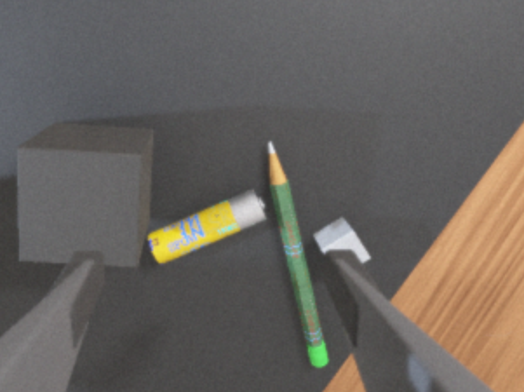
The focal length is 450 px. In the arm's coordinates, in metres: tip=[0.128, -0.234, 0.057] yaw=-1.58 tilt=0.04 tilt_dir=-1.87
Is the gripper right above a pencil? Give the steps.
Pencil: at (296, 262)
Where the gripper would land: (206, 168)
Error right in the picture ≈ 0.052 m
Error up in the picture ≈ -0.055 m
Picture right, in the arm's axes = (cos(yaw), sin(yaw)) = (cos(-1.58), sin(-1.58)) = (-0.009, -1.000)
Picture up, in the arm's axes = (-sin(yaw), cos(yaw)) = (1.000, -0.009)
Move = error right * picture right + error up * picture up = 0.052 * (-0.009, -1.000) + (-0.055) * (1.000, -0.009) = (-0.055, -0.052) m
New position = tip + move = (0.128, -0.234) + (-0.055, -0.052) = (0.073, -0.286) m
Length of the move = sqrt((-0.055)^2 + (-0.052)^2) = 0.076 m
Lined up (within 0.02 m)? 0.076 >= 0.02, so no
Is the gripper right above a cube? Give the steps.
Cube: at (340, 239)
Where the gripper would land: (206, 168)
Error right in the picture ≈ 0.073 m
Error up in the picture ≈ -0.036 m
Picture right, in the arm's axes = (cos(yaw), sin(yaw)) = (cos(-1.58), sin(-1.58)) = (-0.009, -1.000)
Picture up, in the arm's axes = (-sin(yaw), cos(yaw)) = (1.000, -0.009)
Move = error right * picture right + error up * picture up = 0.073 * (-0.009, -1.000) + (-0.036) * (1.000, -0.009) = (-0.037, -0.073) m
New position = tip + move = (0.128, -0.234) + (-0.037, -0.073) = (0.091, -0.307) m
Length of the move = sqrt((-0.037)^2 + (-0.073)^2) = 0.082 m
Lined up (within 0.02 m)? 0.082 >= 0.02, so no
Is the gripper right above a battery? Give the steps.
Battery: at (208, 227)
Where the gripper would land: (206, 168)
Error right in the picture ≈ 0.000 m
Error up in the picture ≈ -0.028 m
Picture right, in the arm's axes = (cos(yaw), sin(yaw)) = (cos(-1.58), sin(-1.58)) = (-0.009, -1.000)
Picture up, in the arm's axes = (-sin(yaw), cos(yaw)) = (1.000, -0.009)
Move = error right * picture right + error up * picture up = 0.000 * (-0.009, -1.000) + (-0.028) * (1.000, -0.009) = (-0.028, 0.000) m
New position = tip + move = (0.128, -0.234) + (-0.028, 0.000) = (0.100, -0.234) m
Length of the move = sqrt((-0.028)^2 + 0.000^2) = 0.028 m
Lined up (within 0.02 m)? 0.028 >= 0.02, so no
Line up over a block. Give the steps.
Block: at (84, 192)
Where the gripper would land: (206, 168)
Error right in the picture ≈ -0.056 m
Error up in the picture ≈ 0.006 m, after correcting for the viewing angle (in raw pixels, the point is below the landing spot)
Picture right, in the arm's axes = (cos(yaw), sin(yaw)) = (cos(-1.58), sin(-1.58)) = (-0.009, -1.000)
Picture up, in the arm's axes = (-sin(yaw), cos(yaw)) = (1.000, -0.009)
Move = error right * picture right + error up * picture up = -0.056 * (-0.009, -1.000) + 0.006 * (1.000, -0.009) = (0.007, 0.056) m
New position = tip + move = (0.128, -0.234) + (0.007, 0.056) = (0.135, -0.178) m
Length of the move = sqrt(0.007^2 + 0.056^2) = 0.056 m
Lined up before moving (within 0.02 m)? 0.056 >= 0.02, so no
